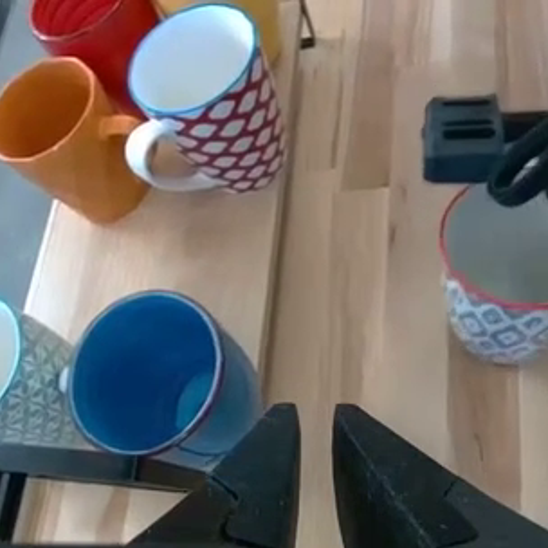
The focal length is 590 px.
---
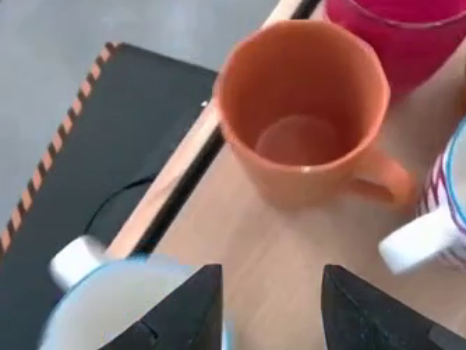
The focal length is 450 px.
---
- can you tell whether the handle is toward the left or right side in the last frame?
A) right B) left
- A
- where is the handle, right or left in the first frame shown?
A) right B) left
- B
